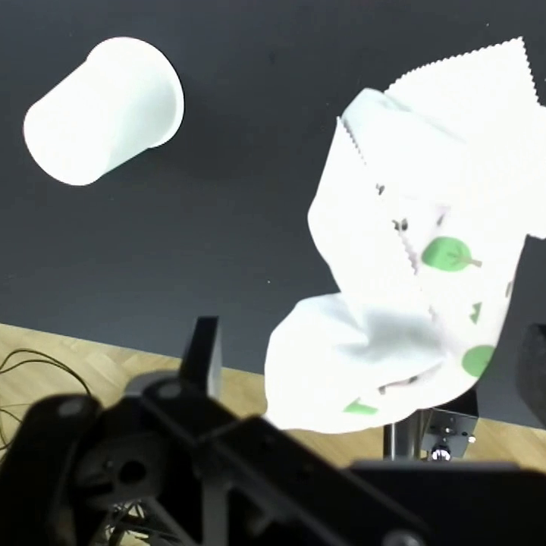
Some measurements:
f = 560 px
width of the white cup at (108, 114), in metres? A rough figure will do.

0.07 m

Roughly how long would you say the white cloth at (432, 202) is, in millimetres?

167 mm

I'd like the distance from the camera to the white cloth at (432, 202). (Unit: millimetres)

195 mm

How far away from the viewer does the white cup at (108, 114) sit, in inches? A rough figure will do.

15 in

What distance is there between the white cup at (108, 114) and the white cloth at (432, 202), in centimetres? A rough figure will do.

26 cm

